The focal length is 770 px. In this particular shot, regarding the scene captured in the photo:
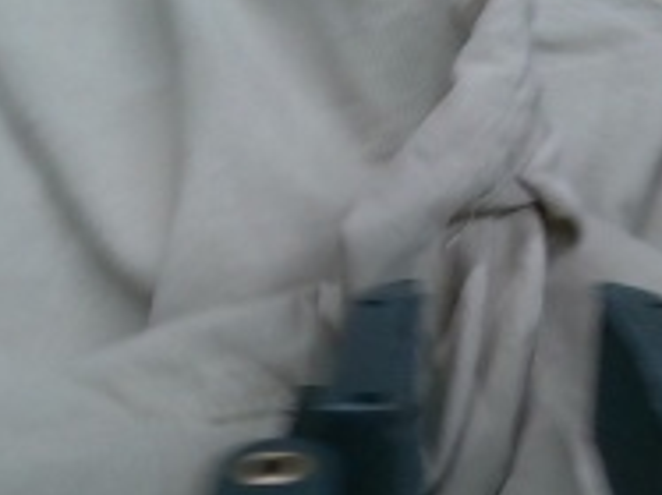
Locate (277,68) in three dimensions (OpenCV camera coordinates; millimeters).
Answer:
(-12, -45, 201)

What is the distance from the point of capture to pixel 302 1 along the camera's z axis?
0.214 meters

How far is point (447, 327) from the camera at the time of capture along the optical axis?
16.4cm

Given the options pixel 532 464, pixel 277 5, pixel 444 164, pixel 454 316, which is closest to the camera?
pixel 532 464

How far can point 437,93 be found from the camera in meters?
0.203

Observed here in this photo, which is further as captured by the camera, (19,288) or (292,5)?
(292,5)

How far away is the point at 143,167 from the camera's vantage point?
0.184 m

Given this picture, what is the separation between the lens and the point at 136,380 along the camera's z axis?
0.144 m

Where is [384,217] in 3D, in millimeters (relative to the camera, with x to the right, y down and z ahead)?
(13, -7, 174)

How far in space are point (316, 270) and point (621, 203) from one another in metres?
0.080

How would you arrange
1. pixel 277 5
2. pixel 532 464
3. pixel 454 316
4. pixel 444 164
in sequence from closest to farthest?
pixel 532 464 < pixel 454 316 < pixel 444 164 < pixel 277 5

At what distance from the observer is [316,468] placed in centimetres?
6.8

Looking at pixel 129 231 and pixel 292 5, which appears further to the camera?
pixel 292 5

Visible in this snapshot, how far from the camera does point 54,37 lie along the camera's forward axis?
200mm

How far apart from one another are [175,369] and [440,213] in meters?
0.070

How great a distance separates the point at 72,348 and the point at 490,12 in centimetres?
13.6

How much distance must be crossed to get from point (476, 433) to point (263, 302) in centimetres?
5.1

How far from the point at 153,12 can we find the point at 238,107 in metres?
0.040

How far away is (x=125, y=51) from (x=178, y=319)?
0.263 feet

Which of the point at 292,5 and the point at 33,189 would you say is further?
the point at 292,5

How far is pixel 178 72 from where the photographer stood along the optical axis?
0.197 meters

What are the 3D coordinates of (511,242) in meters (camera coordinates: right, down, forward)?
(0.042, -0.001, 0.176)

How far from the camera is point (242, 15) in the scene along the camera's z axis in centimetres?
20.8
